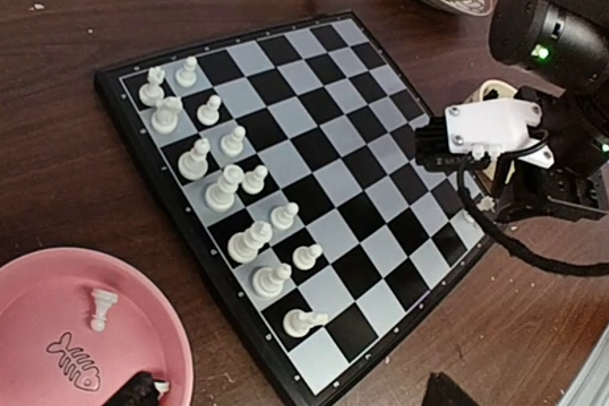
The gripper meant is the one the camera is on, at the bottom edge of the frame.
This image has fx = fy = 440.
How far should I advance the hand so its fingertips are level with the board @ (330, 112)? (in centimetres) 29.2 centimetres
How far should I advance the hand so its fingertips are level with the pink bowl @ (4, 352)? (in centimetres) 7.3 centimetres
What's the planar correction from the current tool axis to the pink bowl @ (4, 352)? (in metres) left 0.159 metres / down 0.088 metres
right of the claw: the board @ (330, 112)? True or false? true
